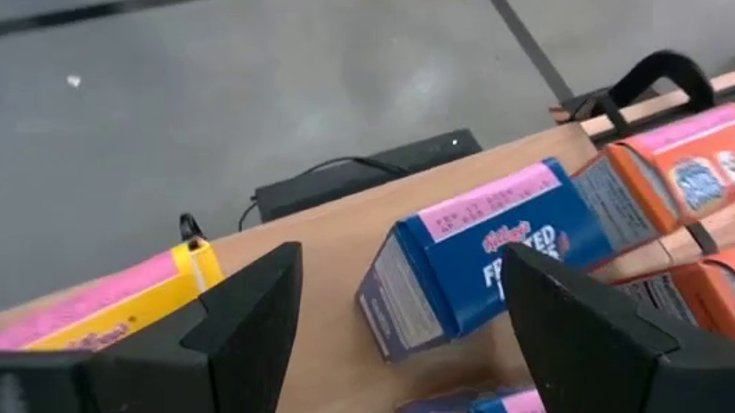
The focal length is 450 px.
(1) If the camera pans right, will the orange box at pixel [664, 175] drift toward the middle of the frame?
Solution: yes
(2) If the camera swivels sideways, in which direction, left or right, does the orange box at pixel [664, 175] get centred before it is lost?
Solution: right
